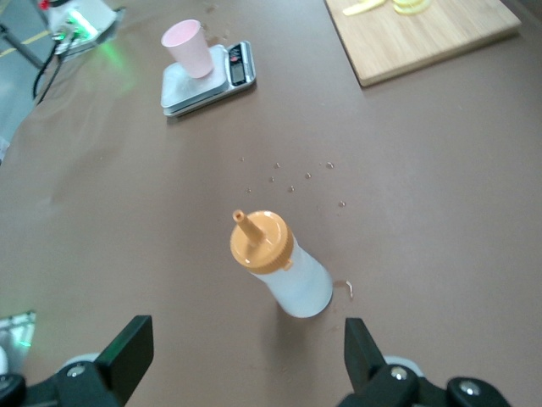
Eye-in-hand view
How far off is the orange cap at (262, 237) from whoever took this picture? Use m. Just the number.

0.276

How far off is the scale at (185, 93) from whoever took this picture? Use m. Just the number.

0.649

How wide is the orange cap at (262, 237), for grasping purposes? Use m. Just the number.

0.054

